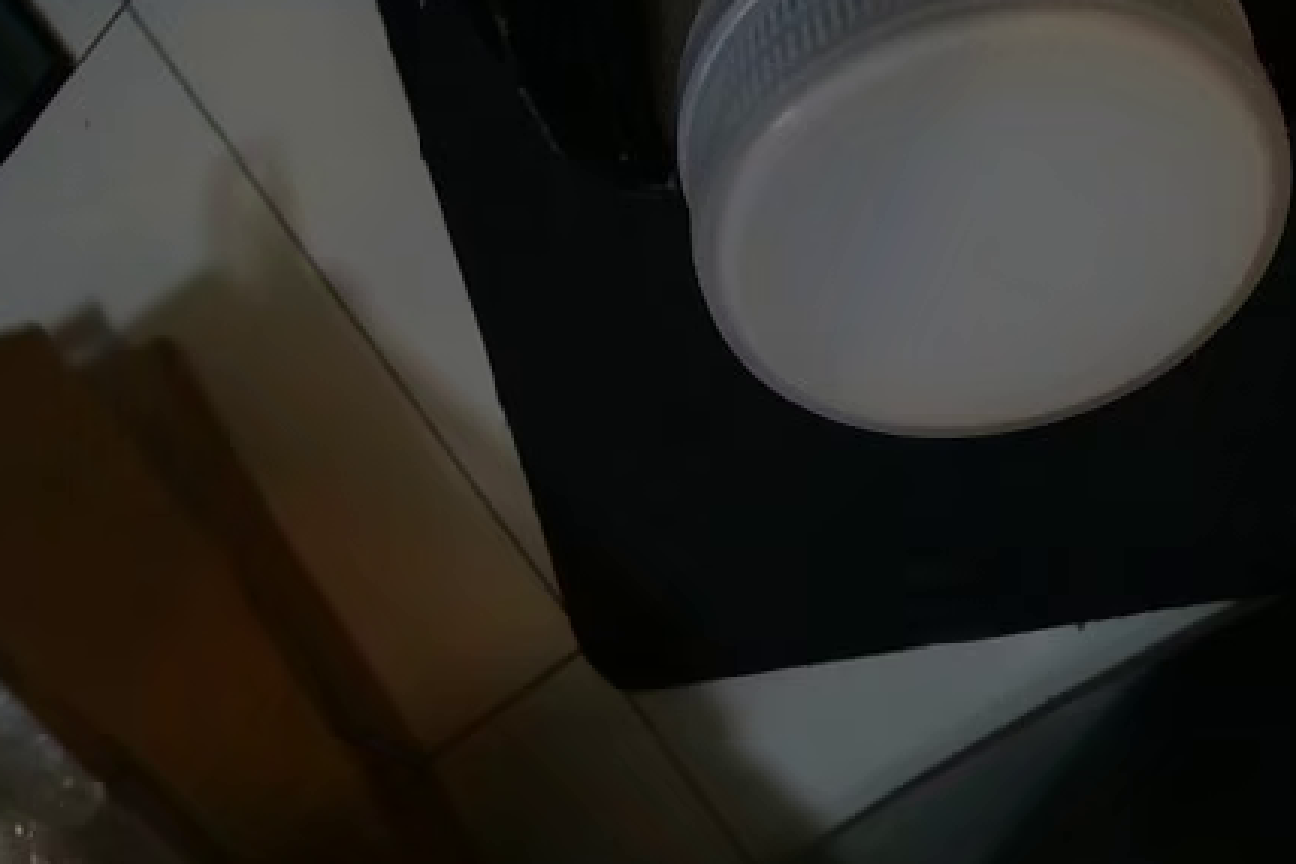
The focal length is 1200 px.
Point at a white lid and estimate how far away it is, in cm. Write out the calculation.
Position in the image: (983, 152)
Endpoints: (694, 206), (1254, 66)
Apparent size = sqrt((1254 - 694)^2 + (206 - 66)^2) = 577 px
Physical size: about 3.2 cm
Depth = focal length * physical size / apparent size = 1200 * 3.2 / 577 = 6.7 cm
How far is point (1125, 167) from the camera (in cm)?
6.7
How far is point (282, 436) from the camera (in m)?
0.922
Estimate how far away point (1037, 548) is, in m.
0.742
